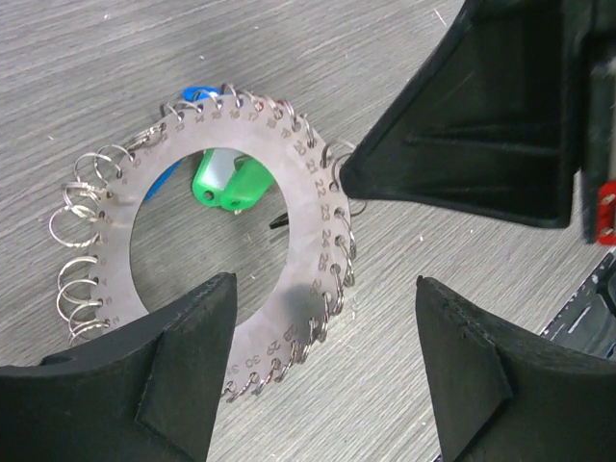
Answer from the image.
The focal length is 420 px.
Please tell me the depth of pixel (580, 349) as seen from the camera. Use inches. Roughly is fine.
Somewhere near 14 inches.
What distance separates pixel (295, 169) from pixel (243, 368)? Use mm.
My estimate is 84 millimetres.
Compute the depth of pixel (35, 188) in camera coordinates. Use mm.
214 millimetres from the camera.
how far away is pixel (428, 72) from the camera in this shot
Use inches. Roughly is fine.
Estimated at 5 inches.
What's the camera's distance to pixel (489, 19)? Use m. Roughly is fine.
It's about 0.10 metres away.
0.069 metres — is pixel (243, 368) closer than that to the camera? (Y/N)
N.
